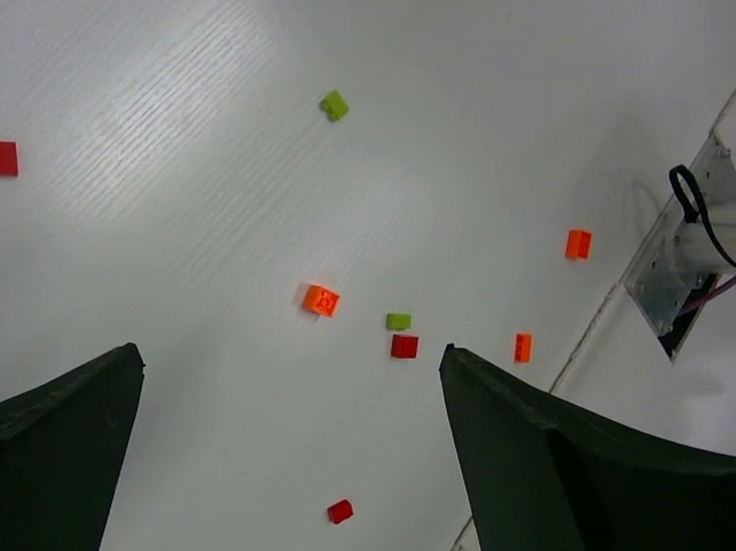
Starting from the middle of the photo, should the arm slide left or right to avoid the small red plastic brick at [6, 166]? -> right
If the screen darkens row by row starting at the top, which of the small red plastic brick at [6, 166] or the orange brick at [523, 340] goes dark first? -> the small red plastic brick
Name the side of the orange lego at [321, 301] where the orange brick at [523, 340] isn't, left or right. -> left
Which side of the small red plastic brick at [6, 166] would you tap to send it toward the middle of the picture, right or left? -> left
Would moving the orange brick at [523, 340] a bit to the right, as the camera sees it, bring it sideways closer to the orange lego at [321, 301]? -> no
